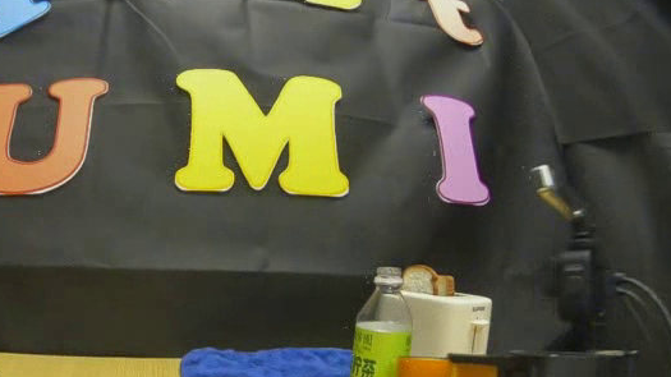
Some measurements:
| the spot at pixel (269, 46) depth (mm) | 859 |
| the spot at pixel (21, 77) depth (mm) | 642 |
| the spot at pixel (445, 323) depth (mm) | 577 |
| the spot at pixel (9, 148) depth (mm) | 583 |
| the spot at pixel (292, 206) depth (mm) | 748 |
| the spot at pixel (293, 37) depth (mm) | 894 |
